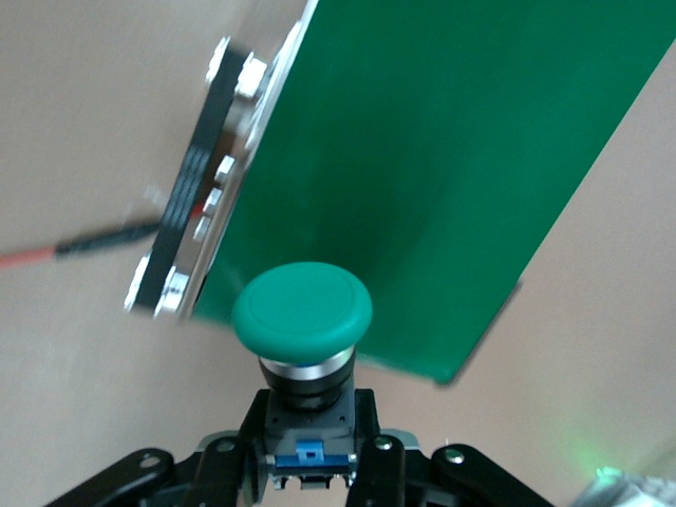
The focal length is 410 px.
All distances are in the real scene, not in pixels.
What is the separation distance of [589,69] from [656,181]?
0.180 m

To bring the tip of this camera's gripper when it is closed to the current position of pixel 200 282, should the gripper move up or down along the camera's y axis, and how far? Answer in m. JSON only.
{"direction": "up", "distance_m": 0.051}

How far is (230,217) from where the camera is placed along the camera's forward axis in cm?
17.0

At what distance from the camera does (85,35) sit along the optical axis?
0.191 m

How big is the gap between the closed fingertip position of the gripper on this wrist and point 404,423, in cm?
20.4

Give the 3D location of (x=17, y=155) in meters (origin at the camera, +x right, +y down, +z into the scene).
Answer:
(-0.163, -0.052, 0.204)

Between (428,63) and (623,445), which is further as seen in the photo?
(623,445)

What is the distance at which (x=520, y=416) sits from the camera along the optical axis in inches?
14.71

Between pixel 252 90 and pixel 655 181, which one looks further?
pixel 655 181

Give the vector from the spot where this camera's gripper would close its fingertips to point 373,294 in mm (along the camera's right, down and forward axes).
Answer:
(26, -45, 37)

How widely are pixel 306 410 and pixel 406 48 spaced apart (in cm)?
13.7

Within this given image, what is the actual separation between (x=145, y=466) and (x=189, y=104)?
0.570 feet

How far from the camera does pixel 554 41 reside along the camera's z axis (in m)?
0.167

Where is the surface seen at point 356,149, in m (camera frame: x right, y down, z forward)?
(0.006, -0.045, 0.169)

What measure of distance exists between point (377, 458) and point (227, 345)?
0.618 feet

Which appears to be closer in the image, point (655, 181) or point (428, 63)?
point (428, 63)

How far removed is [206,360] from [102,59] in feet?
0.609

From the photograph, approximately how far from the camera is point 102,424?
279 millimetres

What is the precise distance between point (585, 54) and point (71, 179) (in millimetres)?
253

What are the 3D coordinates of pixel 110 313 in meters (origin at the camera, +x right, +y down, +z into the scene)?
(-0.141, 0.034, 0.249)

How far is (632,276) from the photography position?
1.093 ft

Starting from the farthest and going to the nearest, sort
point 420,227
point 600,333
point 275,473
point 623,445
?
point 623,445
point 600,333
point 420,227
point 275,473

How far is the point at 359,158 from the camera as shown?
0.562 ft

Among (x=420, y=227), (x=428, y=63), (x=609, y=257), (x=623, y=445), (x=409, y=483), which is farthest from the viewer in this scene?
(x=623, y=445)

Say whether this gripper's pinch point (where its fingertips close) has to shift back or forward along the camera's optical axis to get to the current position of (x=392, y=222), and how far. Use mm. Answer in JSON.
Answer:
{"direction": "forward", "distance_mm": 22}

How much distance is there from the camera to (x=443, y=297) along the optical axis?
21.0 cm

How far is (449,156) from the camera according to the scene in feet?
0.586
